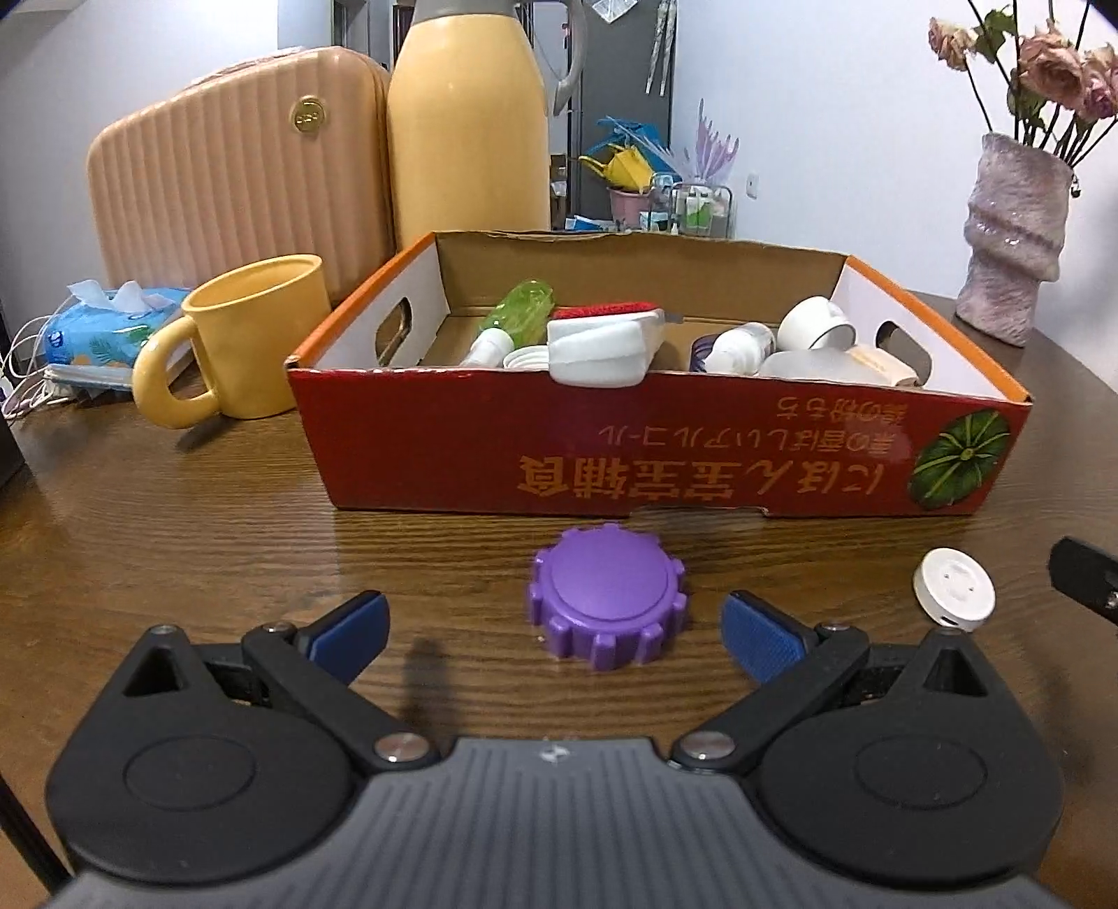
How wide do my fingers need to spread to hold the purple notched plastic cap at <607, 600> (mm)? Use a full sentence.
The span of the purple notched plastic cap at <607, 600> from edge to edge is 49 millimetres.

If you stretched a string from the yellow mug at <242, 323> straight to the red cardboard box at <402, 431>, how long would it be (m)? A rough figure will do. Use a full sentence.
The real-world distance between the yellow mug at <242, 323> and the red cardboard box at <402, 431> is approximately 0.14 metres.

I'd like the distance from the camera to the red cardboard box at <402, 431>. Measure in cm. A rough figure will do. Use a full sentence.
Looking through the camera, the red cardboard box at <402, 431> is about 19 centimetres away.

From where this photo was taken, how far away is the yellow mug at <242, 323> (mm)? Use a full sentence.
The camera is separated from the yellow mug at <242, 323> by 243 millimetres.

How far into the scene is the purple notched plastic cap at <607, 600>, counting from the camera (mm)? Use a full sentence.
The camera is separated from the purple notched plastic cap at <607, 600> by 160 millimetres.

